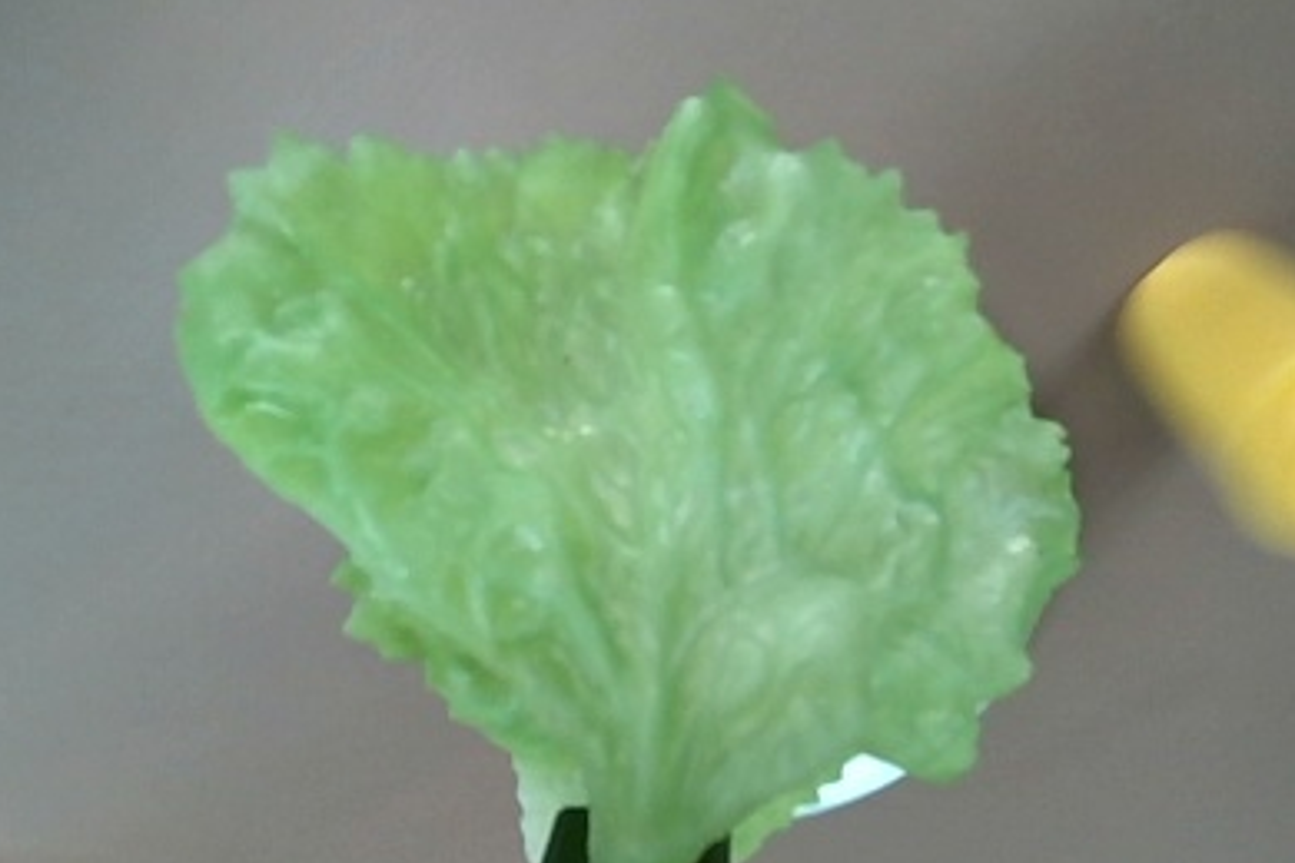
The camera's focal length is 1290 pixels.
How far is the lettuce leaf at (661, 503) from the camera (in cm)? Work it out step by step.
Physical size ≈ 8.0 cm
Edge pixels: (399, 658), (979, 315)
Apparent size = √((979 - 399)² + (658 - 315)²) = 674 px
Depth = focal length · physical size / apparent size = 1290 · 8.0 / 674 = 15.3 cm
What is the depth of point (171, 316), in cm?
44.4
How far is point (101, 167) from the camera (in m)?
0.430
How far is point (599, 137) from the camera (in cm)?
40.9
